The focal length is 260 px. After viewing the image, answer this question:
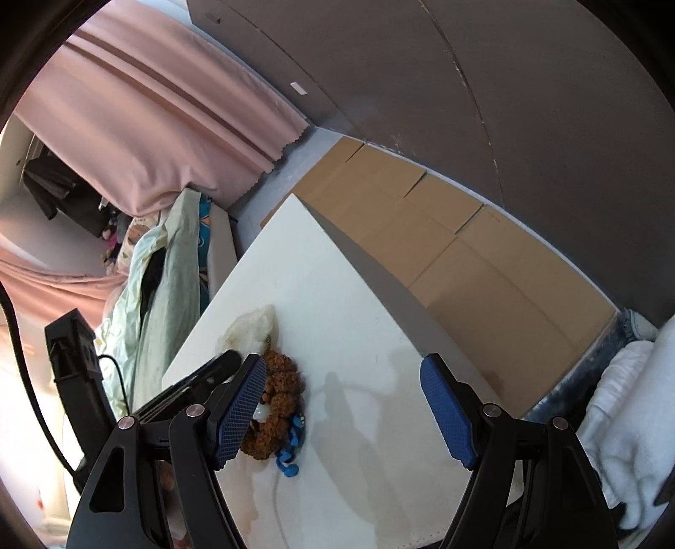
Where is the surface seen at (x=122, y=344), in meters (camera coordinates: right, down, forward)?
(-0.805, 0.197, 0.692)

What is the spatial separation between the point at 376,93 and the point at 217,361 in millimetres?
767

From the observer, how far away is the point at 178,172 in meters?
1.277

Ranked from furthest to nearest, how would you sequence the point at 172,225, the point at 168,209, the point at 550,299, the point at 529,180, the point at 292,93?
the point at 168,209 > the point at 292,93 > the point at 172,225 > the point at 550,299 > the point at 529,180

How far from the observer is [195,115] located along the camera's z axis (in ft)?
3.464

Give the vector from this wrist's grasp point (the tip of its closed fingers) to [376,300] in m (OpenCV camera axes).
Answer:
(0.023, -0.030, 0.050)

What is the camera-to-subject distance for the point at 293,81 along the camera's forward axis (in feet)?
3.089

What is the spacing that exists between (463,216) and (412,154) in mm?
322

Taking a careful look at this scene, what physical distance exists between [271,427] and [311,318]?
95 mm

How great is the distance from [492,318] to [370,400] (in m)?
0.481

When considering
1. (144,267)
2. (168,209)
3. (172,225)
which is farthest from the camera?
(168,209)

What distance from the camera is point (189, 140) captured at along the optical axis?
3.785 ft

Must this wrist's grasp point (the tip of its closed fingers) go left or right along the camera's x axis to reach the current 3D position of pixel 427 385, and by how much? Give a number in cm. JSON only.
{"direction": "right", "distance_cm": 3.4}

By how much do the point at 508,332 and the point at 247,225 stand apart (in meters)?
1.501

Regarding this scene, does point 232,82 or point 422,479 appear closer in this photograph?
point 422,479

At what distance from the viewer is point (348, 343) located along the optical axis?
182 mm

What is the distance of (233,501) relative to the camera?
192 millimetres

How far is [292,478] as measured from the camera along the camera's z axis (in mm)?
165

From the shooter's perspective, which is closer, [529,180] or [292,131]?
[529,180]

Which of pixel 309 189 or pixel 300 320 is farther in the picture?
pixel 309 189

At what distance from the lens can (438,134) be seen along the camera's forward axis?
0.546 m

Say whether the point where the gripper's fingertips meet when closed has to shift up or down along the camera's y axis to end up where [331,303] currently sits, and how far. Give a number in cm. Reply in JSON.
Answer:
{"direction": "up", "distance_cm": 2.7}

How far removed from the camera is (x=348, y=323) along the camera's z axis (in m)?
0.189

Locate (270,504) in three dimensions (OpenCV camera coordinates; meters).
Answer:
(-0.062, 0.187, 0.165)

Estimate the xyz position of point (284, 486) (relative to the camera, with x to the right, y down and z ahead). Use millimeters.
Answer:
(-47, 161, 166)

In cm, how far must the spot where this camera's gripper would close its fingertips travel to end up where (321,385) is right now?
6.6

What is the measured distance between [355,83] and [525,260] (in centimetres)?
69.4
